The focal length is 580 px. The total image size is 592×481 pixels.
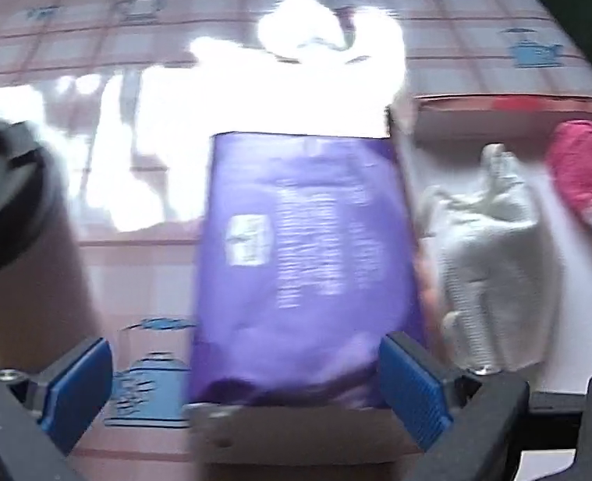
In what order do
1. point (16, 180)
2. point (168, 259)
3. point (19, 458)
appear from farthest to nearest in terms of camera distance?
point (168, 259)
point (16, 180)
point (19, 458)

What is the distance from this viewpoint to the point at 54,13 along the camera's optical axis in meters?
0.530

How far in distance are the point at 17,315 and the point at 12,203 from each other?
5.5 cm

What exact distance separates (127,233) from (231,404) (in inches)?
7.02

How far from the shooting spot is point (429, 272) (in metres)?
0.290

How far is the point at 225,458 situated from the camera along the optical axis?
0.252 metres

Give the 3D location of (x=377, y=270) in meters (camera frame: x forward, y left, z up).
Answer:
(0.245, -0.034, -0.013)

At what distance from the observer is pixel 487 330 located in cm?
27.7

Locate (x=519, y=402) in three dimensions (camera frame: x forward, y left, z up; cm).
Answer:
(8.7, -3.7, -2.6)

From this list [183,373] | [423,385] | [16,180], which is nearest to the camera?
[423,385]

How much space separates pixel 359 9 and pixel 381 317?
395 mm

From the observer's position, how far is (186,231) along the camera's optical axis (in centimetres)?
35.3

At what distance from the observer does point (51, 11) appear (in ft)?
1.748

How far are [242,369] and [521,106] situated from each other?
0.296m

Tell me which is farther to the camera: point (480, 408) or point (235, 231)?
point (235, 231)

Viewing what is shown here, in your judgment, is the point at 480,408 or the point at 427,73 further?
the point at 427,73

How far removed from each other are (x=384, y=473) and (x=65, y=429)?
0.653ft

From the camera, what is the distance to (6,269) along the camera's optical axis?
20.2cm

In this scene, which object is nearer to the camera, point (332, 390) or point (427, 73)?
point (332, 390)

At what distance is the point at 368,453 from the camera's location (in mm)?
249

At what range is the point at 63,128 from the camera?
16.35 inches

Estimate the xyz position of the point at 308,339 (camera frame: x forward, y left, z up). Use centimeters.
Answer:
(21.9, -0.5, -3.8)

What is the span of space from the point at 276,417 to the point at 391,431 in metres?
0.052
